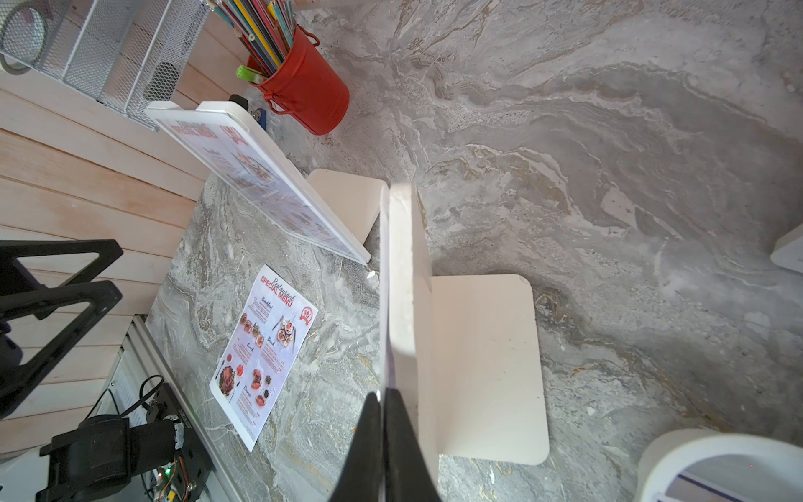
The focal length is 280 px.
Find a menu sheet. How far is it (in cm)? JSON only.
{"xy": [277, 316], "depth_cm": 42.1}
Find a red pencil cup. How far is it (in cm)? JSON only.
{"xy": [305, 88], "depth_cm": 38.4}
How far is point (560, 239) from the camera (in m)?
0.262
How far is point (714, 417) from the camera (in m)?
0.194
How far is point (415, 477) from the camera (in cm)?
6.1
